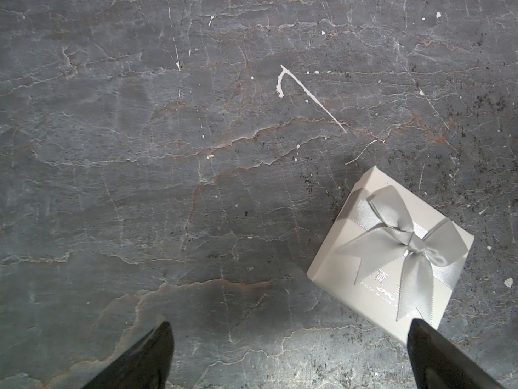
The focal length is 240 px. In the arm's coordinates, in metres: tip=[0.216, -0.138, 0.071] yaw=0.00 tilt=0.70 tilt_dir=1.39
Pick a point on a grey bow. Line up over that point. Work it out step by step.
Grey bow: at (377, 211)
Spot straight below the gripper: (276, 307)
Gap right in the image ≈ 0.054 m
Gap up in the image ≈ 0.054 m
Image right, in the arm's axes = (cos(yaw), sin(yaw)) = (cos(0.00), sin(0.00)) = (1.000, 0.000)
Image up, in the arm's axes = (-sin(yaw), cos(yaw)) = (0.000, 1.000)
Move = gap right · image right + gap up · image up = 0.054 · (1.000, 0.000) + 0.054 · (0.000, 1.000) = (0.054, 0.054) m
Target = tip + move = (0.216, -0.138) + (0.054, 0.054) = (0.270, -0.084) m
Length of the move = √(0.054² + 0.054²) = 0.076 m
Lined up before moving (within 0.02 m)? 0.076 ≥ 0.02, so no
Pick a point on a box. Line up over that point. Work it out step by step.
Box: at (370, 296)
Spot straight below the gripper: (276, 307)
Gap right in the image ≈ 0.049 m
Gap up in the image ≈ 0.010 m
Image right, in the arm's axes = (cos(yaw), sin(yaw)) = (cos(0.00), sin(0.00)) = (1.000, 0.000)
Image up, in the arm's axes = (-sin(yaw), cos(yaw)) = (0.000, 1.000)
Move = gap right · image right + gap up · image up = 0.049 · (1.000, 0.000) + 0.010 · (0.000, 1.000) = (0.049, 0.010) m
Target = tip + move = (0.216, -0.138) + (0.049, 0.010) = (0.265, -0.128) m
Length of the move = √(0.049² + 0.010²) = 0.050 m
Lined up before moving (within 0.02 m)? 0.050 ≥ 0.02, so no
